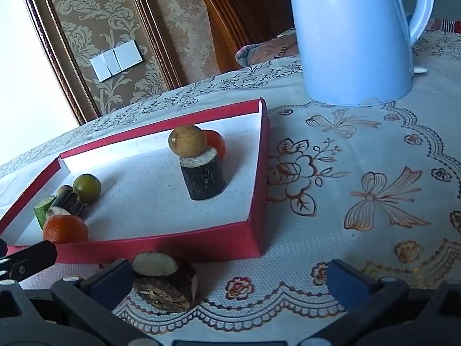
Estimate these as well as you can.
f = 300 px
As for the shallow red-rimmed tray and the orange at (61,227), the farther away is the shallow red-rimmed tray.
Measured in 3D, the distance from the brownish round fruit at (186,141) to the orange at (61,227) is 0.129 m.
The width of the brownish round fruit at (186,141) is 0.030 m.
In camera coordinates, the pale blue Midea kettle has a depth of 0.267 m.
